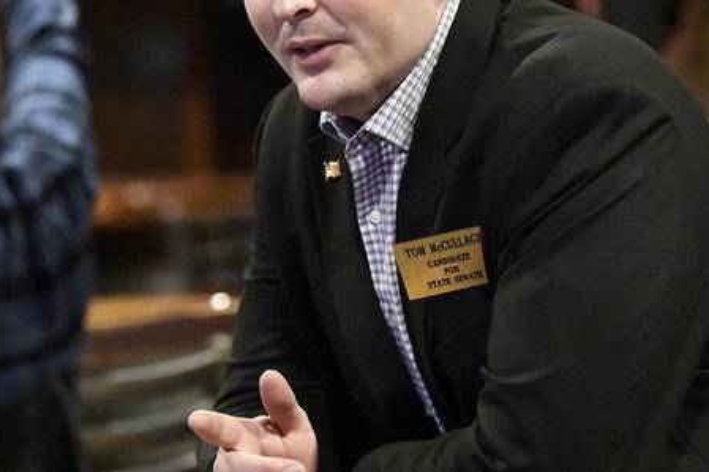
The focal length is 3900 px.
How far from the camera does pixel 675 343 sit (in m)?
3.89

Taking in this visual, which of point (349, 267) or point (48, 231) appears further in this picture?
point (48, 231)

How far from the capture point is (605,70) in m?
4.03

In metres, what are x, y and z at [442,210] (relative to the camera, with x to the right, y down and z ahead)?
(0.09, -0.03, 4.13)

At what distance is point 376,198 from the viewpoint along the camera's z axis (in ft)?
14.3

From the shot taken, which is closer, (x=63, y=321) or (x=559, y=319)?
(x=559, y=319)

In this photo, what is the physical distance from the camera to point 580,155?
3943 millimetres

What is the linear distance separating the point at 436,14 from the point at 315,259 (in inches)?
12.7

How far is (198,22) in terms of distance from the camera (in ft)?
67.5

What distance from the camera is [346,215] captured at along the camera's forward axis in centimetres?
436

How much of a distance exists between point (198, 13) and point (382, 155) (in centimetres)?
1634

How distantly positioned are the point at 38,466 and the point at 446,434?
2856 mm

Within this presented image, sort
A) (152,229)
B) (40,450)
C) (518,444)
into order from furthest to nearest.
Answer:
(152,229) → (40,450) → (518,444)

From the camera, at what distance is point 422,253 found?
416cm

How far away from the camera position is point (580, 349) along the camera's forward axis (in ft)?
12.5

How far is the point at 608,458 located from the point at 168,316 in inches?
177

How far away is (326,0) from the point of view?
13.5 ft

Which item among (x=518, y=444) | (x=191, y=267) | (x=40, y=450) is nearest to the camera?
(x=518, y=444)

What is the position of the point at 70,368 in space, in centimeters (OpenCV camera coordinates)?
(-51, 24, 696)

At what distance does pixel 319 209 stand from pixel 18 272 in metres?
2.34

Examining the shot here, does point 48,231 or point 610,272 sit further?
point 48,231

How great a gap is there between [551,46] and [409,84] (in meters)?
0.20

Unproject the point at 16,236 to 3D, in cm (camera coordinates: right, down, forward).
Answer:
(-58, 0, 670)
